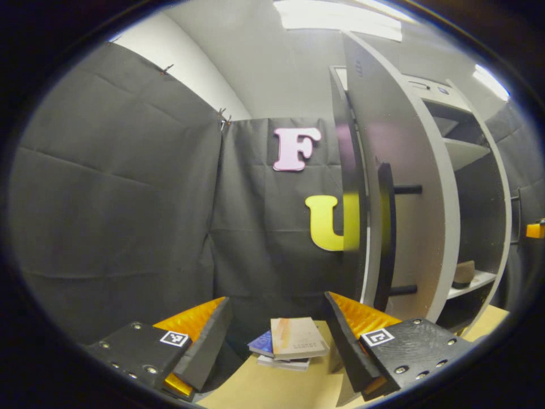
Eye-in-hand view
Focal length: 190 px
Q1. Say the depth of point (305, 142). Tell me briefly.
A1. Relative to the camera, point (305, 142) sits at a depth of 113.1 centimeters.

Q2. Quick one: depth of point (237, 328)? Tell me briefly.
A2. Looking through the camera, point (237, 328) is about 81.4 centimeters away.

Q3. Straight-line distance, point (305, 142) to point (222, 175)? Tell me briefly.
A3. Point (305, 142) and point (222, 175) sit about 59.3 centimeters from each other.

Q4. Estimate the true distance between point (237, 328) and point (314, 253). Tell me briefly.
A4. From point (237, 328) to point (314, 253) it is 68.0 centimeters.

